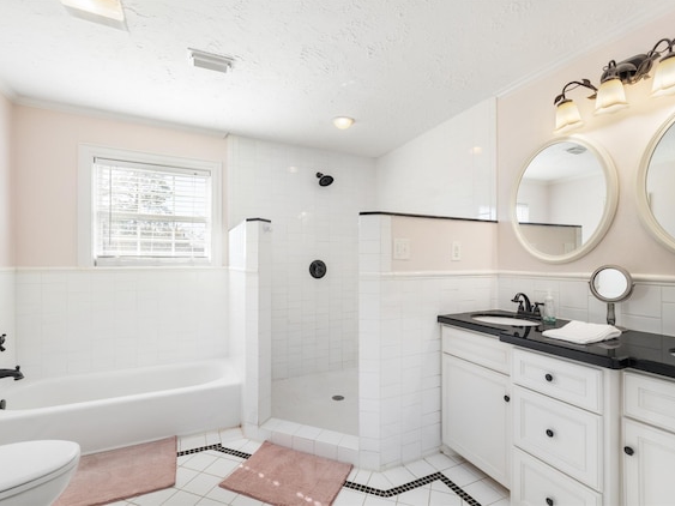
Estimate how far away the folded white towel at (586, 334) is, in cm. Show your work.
Edge pixels: (547, 329), (616, 338)
Physical size ≈ 31.1 cm
Size in the image = √((616 - 547)² + (338 - 329)²) = 70 px
Focal length ≈ 340 px
Depth = focal length · physical size / size in the image = 340 · 31.1 / 70 = 151.1 cm
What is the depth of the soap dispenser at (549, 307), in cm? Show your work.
Edge pixels: (548, 292), (550, 323)
Physical size ≈ 17.7 cm
Size in the image = √((550 - 548)² + (323 - 292)²) = 31 px
Depth = focal length · physical size / size in the image = 340 · 17.7 / 31 = 194.1 cm
